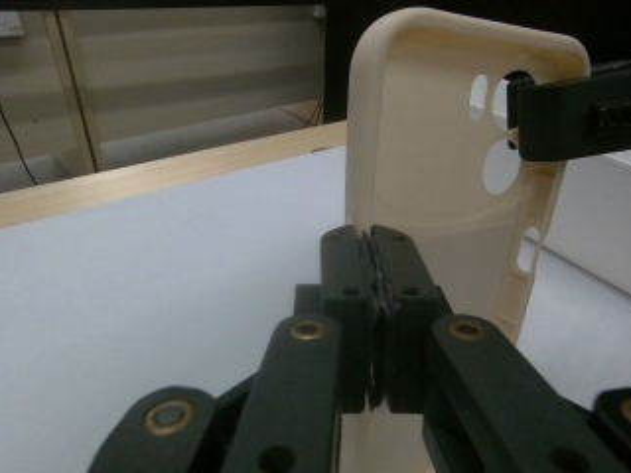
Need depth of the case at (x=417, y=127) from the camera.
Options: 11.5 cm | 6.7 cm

11.5 cm

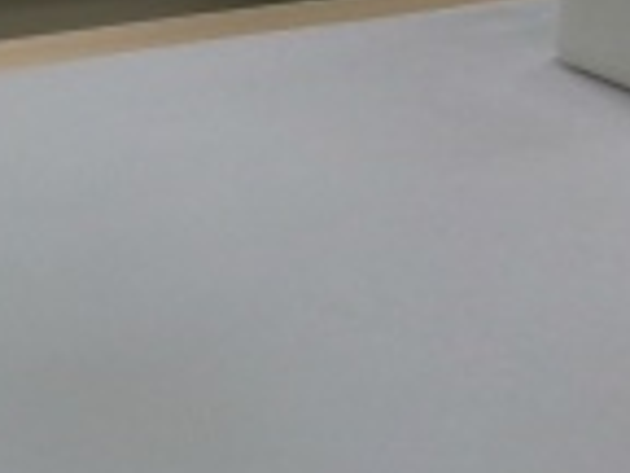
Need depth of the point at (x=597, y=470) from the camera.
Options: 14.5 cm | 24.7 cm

24.7 cm

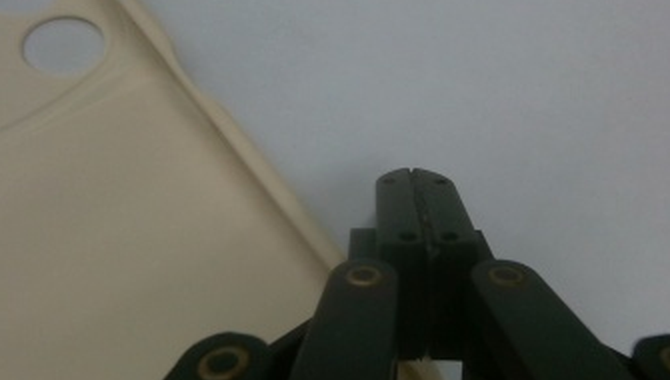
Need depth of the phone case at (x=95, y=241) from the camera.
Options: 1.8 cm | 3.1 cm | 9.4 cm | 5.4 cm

9.4 cm

